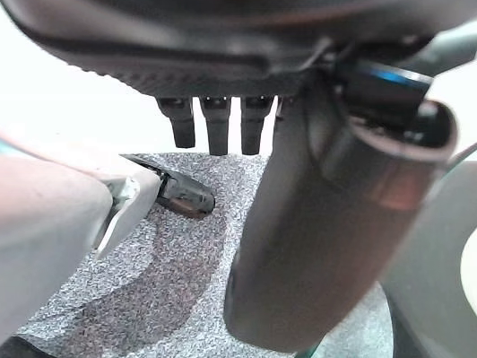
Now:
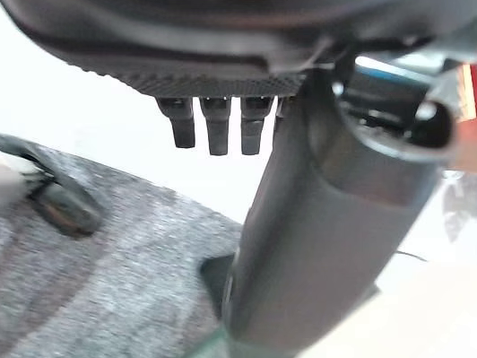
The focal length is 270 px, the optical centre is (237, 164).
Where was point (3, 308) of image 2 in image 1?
[171, 286]
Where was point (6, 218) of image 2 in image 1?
[146, 218]
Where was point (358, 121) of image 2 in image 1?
on the gripper
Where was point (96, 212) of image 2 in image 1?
[207, 193]
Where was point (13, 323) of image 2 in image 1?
[183, 295]
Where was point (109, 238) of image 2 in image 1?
[225, 211]
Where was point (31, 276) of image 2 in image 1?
[180, 257]
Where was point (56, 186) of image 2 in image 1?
[171, 181]
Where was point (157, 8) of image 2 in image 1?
on the gripper
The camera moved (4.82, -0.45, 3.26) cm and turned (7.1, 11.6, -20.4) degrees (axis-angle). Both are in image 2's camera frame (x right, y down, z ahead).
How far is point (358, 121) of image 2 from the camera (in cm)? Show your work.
Match in image 1: it moves with the camera, so can't triangulate
Depth by eye ≈ 5.6 cm
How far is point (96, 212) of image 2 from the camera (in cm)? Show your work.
Match in image 1: (207, 193)
Lens distortion: small
With the camera's turn undone = (207, 193) rotated by (-7.1, -11.6, 20.4) degrees = (134, 206)
Parallax in x = 134 - 96 = 38 px
Pixels from centre = 134 - 237 = -103 px
Depth = (focal length * move right - pixels from centre * move ahead) / parallax = (270 * 4.82 - (-103) * 3.26) / 38 = (1301.4 - (-335.78)) / 38 = 1637.18 / 38 = 43.1 cm
